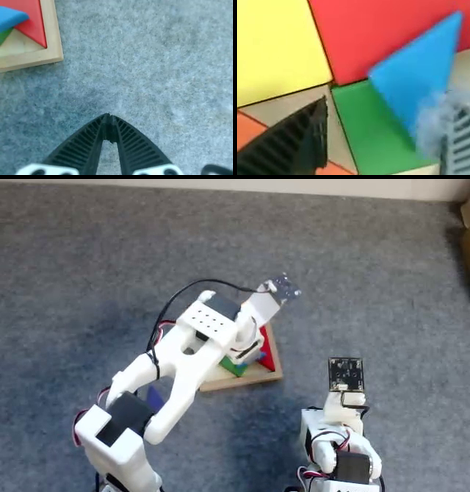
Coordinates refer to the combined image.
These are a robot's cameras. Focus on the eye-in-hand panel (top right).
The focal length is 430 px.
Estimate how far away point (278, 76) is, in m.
0.153
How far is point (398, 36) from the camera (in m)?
0.142
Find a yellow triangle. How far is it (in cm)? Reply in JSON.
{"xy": [253, 26], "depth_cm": 15.0}
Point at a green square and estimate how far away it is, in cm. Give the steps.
Pixel: (374, 137)
Endpoints: (367, 81), (399, 172)
Size in the image = sqrt((399 - 367)^2 + (172 - 81)^2) = 96 px
Real size ≈ 3.5 cm
Distance from the camera = focal length * real size / size in the image = 430 * 3.5 / 96 = 15.7 cm
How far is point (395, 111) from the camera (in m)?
0.138
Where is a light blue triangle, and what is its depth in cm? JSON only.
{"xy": [420, 69], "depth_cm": 13.4}
